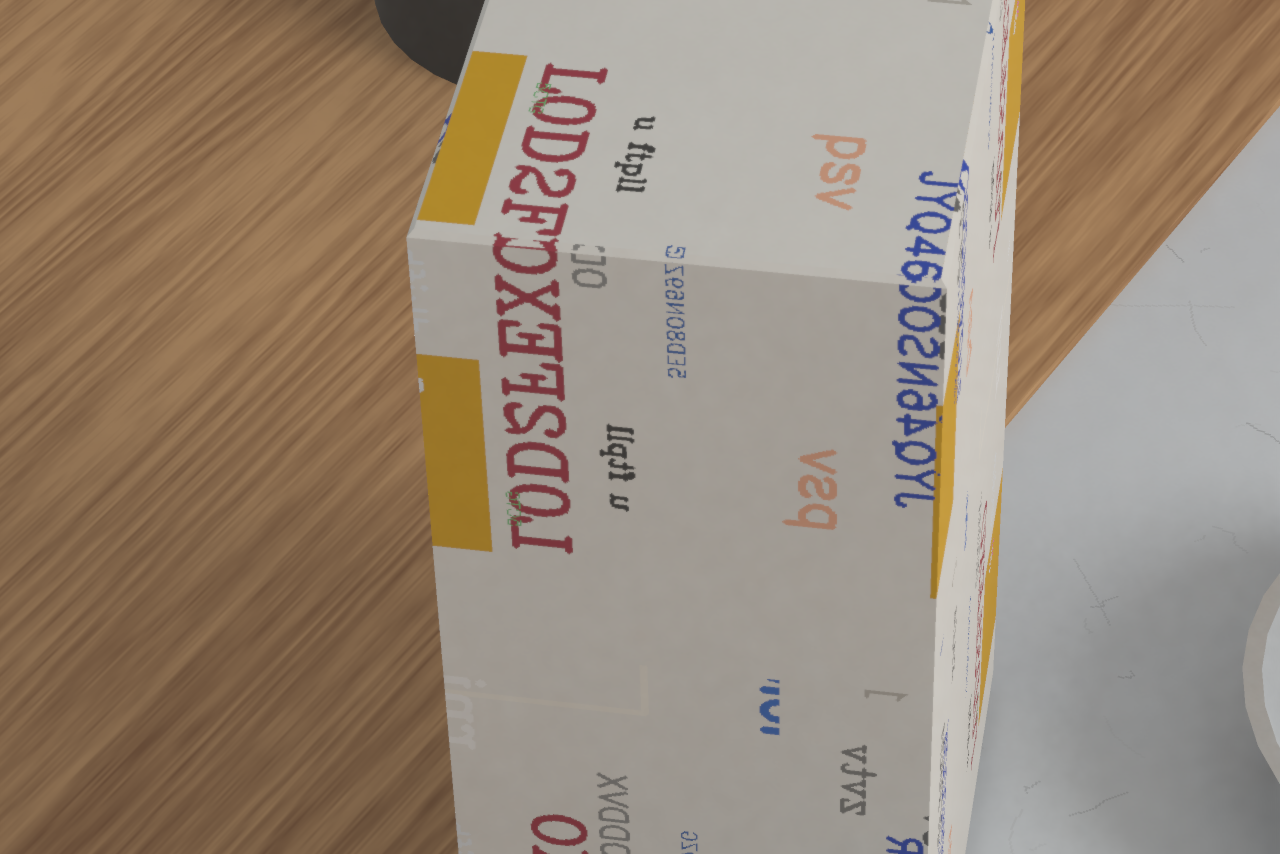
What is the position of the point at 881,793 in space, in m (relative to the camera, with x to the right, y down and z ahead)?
(0.032, 0.048, 0.541)

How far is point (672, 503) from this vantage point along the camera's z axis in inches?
20.13

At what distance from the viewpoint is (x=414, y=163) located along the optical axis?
2.506 ft

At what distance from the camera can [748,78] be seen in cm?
50.8

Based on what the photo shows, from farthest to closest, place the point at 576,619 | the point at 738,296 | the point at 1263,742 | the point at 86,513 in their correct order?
the point at 86,513
the point at 1263,742
the point at 576,619
the point at 738,296

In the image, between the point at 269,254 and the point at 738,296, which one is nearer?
the point at 738,296

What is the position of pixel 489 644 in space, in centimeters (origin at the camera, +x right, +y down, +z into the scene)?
(-2.0, 2.8, 53.5)

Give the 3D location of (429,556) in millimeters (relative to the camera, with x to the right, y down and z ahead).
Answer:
(-35, 22, 688)

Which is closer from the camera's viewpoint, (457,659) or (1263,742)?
(457,659)

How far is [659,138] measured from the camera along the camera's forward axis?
0.500m

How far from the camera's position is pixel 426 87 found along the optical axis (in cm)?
78.0

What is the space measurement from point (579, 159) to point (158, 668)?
0.201m

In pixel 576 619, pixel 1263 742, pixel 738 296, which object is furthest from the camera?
pixel 1263 742

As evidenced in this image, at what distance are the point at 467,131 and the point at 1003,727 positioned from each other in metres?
0.196

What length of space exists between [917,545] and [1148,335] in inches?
8.95

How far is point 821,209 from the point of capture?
1.605 ft

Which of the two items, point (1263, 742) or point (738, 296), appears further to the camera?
point (1263, 742)

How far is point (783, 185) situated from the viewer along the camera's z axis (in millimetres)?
493

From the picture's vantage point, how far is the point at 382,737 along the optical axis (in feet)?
2.160

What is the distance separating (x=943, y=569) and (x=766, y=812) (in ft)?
0.155

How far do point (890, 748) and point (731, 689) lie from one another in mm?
22

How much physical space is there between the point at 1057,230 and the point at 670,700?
23.2 cm

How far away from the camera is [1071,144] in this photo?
763mm
